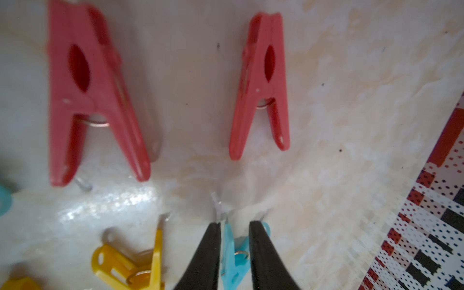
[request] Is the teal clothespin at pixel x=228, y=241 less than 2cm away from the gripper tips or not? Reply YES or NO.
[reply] YES
